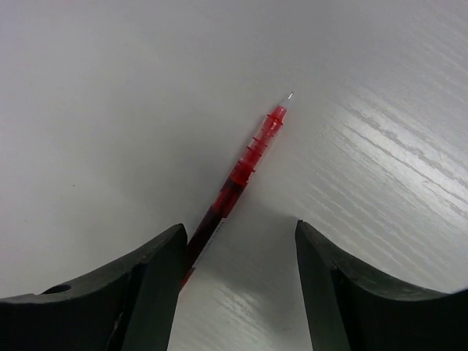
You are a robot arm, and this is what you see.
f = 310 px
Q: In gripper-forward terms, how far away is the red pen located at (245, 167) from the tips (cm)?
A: 2.3 centimeters
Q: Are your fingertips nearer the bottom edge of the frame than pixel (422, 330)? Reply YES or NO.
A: NO
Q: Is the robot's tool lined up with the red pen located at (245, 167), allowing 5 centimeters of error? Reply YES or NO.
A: YES
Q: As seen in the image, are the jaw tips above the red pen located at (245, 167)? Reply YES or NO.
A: NO
